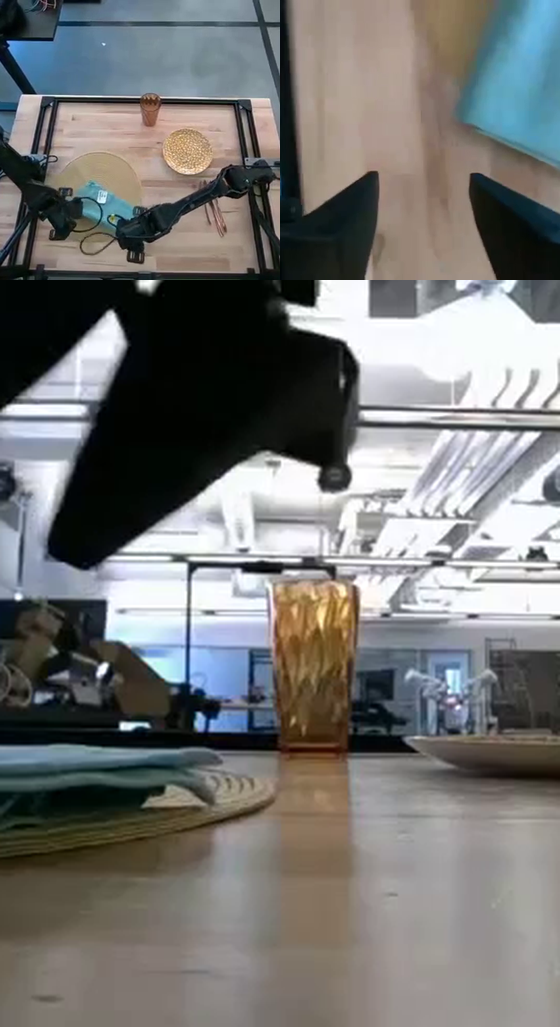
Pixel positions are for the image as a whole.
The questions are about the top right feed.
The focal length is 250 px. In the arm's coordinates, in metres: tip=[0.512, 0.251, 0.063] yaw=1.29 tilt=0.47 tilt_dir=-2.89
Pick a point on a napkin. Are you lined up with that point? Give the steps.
Napkin: at (558, 91)
Where the gripper would land: (441, 170)
Gap right in the image: about 0.075 m
Gap up in the image: about 0.052 m
Image right, in the arm's axes = (cos(yaw), sin(yaw)) = (cos(1.29), sin(1.29)) = (0.277, 0.961)
Image up, in the arm's axes = (-sin(yaw), cos(yaw)) = (-0.961, 0.277)
Move = gap right * image right + gap up * image up = 0.075 * (0.277, 0.961) + 0.052 * (-0.961, 0.277) = (-0.029, 0.086) m
Target = tip + move = (0.512, 0.251) + (-0.029, 0.086) = (0.483, 0.337) m
Length of the move = sqrt((-0.029)^2 + 0.086^2) = 0.091 m
Lined up (within 0.02 m)? 0.091 >= 0.02, so no
